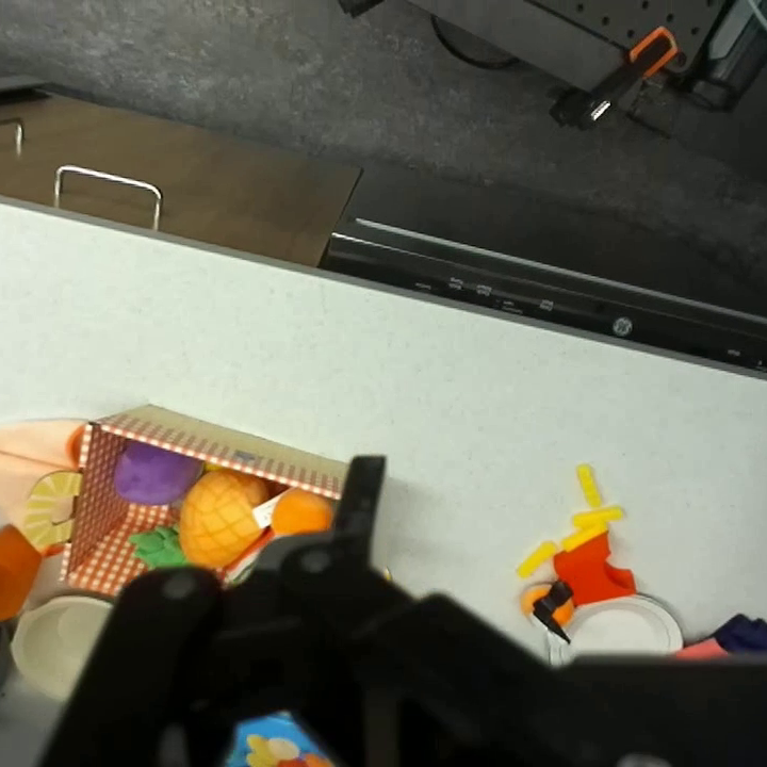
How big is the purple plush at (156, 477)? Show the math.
Physical span ≈ 7.3 cm
Endpoints: (115, 466), (190, 487)
Span in pixels = sqrt((190 - 115)^2 + (487 - 466)^2) = 78 px
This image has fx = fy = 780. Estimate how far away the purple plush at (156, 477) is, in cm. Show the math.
Depth = focal length * physical span / span in pixels = 780 * 7.3 / 78 = 73.0 cm
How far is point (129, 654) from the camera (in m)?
0.10
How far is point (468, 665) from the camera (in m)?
0.09
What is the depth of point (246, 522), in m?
0.73
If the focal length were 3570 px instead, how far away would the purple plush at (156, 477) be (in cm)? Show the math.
Depth = focal length * physical span / span in pixels = 3570 * 7.3 / 78 = 334.1 cm
